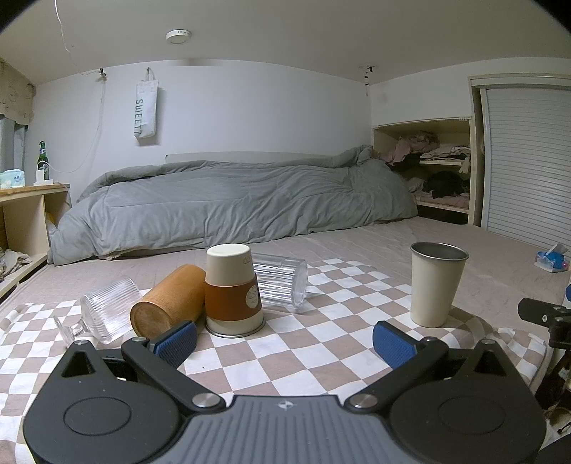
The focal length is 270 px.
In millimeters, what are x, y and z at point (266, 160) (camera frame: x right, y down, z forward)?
(-105, -562, 1426)

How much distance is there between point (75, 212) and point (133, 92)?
0.716 meters

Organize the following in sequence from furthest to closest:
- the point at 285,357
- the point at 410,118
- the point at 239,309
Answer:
the point at 410,118 → the point at 239,309 → the point at 285,357

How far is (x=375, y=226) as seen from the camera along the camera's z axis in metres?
1.308

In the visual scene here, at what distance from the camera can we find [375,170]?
4.939 ft

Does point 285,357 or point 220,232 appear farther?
point 220,232

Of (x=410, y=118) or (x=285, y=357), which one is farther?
(x=410, y=118)

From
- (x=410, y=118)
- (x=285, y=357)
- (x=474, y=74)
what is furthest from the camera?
(x=410, y=118)

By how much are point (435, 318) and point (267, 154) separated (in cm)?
133.9

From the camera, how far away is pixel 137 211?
0.897m

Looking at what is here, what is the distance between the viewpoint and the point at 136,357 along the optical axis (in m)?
0.079

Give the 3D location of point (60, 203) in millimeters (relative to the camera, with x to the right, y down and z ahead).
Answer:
(-1152, -293, 984)

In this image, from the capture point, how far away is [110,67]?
0.900m

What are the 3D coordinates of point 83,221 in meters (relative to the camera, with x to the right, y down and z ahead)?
(-0.765, -0.151, 0.793)

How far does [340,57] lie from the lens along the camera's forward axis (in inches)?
46.10

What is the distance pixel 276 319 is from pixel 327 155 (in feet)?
4.816

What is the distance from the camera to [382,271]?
735mm

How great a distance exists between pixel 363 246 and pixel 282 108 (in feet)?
3.239

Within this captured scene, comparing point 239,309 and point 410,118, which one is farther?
point 410,118

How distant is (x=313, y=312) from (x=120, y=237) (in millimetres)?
813

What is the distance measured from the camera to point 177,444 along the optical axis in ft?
0.147

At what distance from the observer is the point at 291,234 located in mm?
1152

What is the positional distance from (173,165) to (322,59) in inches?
40.70
